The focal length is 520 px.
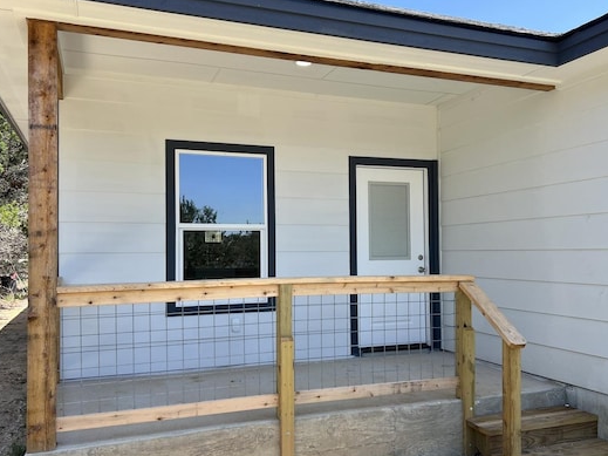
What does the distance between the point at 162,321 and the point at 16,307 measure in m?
7.75

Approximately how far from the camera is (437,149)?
5214mm

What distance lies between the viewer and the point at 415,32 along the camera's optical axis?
10.4ft

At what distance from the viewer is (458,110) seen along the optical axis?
4953 mm

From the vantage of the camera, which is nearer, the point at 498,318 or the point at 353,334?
the point at 498,318

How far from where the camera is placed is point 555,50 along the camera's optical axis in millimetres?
3507

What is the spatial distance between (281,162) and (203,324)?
156cm

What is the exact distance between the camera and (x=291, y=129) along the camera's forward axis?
15.6ft

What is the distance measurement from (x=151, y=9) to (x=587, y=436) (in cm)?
372

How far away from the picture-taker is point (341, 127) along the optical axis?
4924 millimetres

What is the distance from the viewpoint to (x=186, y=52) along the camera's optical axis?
368 cm

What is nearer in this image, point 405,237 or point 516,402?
point 516,402

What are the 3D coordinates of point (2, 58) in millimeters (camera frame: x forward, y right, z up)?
(3419, -1910, 1077)

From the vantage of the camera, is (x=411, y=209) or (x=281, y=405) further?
(x=411, y=209)

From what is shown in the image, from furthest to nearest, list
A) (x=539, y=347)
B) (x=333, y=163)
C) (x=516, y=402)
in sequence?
(x=333, y=163) > (x=539, y=347) > (x=516, y=402)

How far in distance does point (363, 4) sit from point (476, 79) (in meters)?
1.16

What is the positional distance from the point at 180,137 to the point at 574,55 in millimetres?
2990

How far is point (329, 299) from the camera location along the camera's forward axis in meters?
4.78

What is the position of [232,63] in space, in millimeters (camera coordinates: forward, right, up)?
(3951, -530, 1219)

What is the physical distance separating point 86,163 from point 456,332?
3.06 m

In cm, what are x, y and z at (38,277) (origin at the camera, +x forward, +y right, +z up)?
(268, -134, -25)

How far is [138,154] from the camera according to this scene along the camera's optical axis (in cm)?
431

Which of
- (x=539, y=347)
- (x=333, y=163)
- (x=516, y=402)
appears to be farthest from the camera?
(x=333, y=163)
